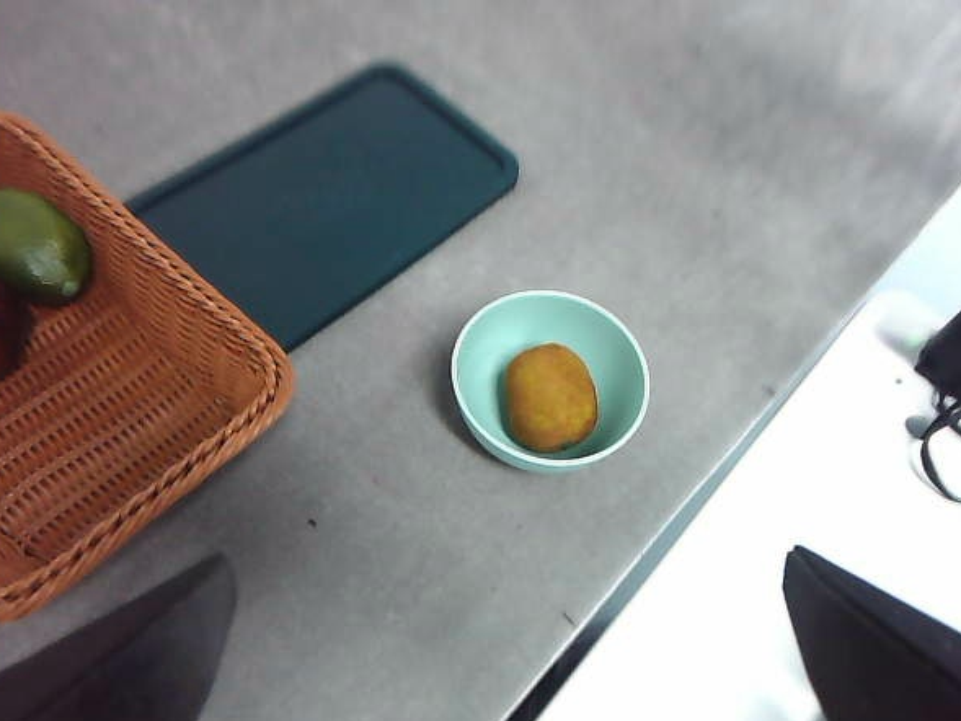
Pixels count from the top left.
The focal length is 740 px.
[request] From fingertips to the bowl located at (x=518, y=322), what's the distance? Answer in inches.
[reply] 14.3 in
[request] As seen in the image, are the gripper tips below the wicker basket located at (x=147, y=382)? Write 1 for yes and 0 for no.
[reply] 1
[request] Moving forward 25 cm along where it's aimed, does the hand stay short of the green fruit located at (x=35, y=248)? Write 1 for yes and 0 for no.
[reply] 1
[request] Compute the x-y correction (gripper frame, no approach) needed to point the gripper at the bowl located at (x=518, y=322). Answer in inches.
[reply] 0.1 in right and 2.1 in down
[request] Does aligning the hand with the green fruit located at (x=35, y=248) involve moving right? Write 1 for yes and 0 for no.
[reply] 0
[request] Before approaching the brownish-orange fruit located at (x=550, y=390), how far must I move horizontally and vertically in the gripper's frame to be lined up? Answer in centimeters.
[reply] 2.1 cm right and 8.3 cm down
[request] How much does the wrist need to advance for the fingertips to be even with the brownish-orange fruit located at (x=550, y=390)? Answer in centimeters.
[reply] 31.1 cm
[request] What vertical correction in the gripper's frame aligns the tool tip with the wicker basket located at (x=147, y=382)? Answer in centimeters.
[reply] 8.1 cm down
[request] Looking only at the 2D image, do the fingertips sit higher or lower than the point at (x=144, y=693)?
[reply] higher
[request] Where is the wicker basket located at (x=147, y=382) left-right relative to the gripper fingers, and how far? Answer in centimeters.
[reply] 22.2 cm left
